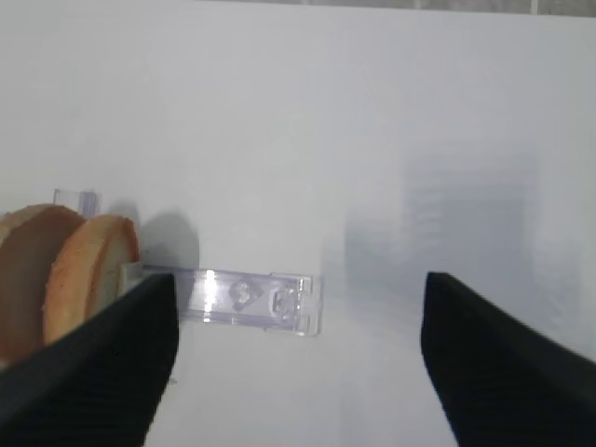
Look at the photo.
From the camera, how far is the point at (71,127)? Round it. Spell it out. thirty-three centimetres
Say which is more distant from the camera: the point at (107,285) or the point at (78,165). the point at (78,165)
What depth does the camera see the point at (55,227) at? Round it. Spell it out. twenty-six centimetres
